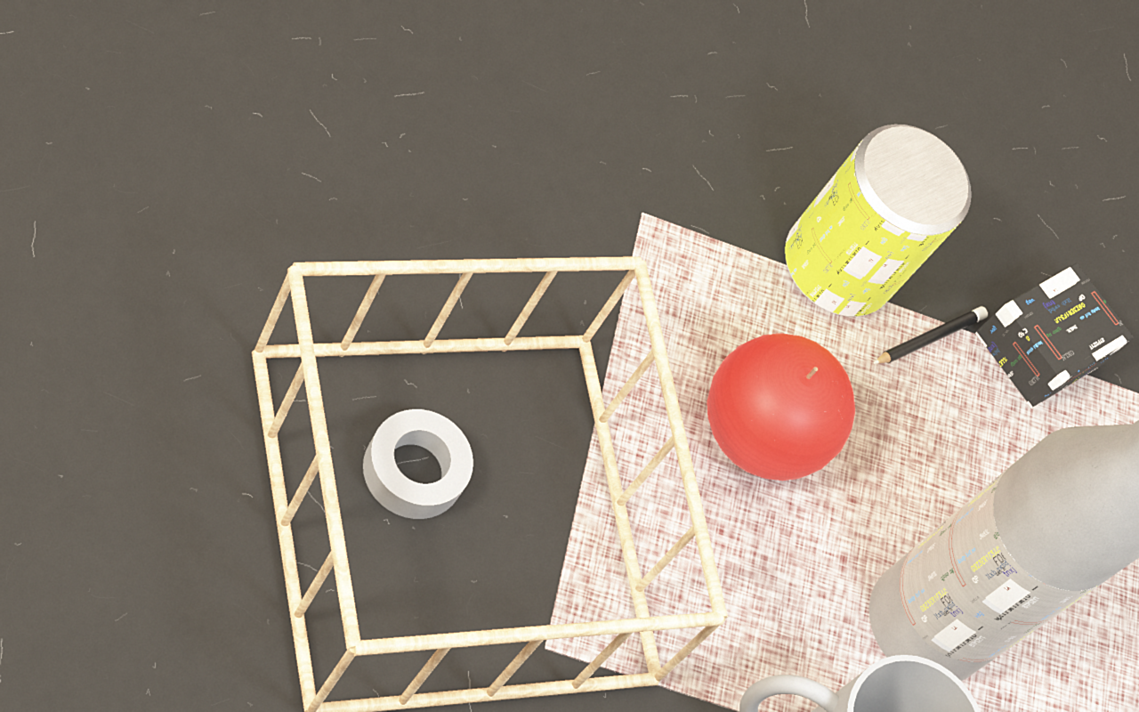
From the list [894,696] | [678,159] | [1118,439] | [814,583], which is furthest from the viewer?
[678,159]

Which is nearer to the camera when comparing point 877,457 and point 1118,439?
point 1118,439

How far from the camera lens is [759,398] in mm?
1227

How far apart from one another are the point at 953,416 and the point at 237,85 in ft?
1.549

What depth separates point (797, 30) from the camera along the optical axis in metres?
1.452

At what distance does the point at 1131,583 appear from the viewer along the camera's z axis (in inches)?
52.55

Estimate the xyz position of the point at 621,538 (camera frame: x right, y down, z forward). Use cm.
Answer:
(2.9, 10.1, 123.2)

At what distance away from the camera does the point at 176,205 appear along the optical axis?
1.246 meters

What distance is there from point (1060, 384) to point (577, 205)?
311 millimetres

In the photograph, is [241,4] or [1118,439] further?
[241,4]

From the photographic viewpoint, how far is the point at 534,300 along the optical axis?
3.992 feet

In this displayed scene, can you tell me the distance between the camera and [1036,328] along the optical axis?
1349 millimetres

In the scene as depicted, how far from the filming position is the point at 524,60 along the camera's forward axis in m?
1.370

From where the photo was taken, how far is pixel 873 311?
1.358 m

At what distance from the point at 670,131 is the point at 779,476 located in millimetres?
252

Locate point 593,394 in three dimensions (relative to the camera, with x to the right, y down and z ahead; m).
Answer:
(0.014, 0.022, 1.266)

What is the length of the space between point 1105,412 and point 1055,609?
0.857 feet
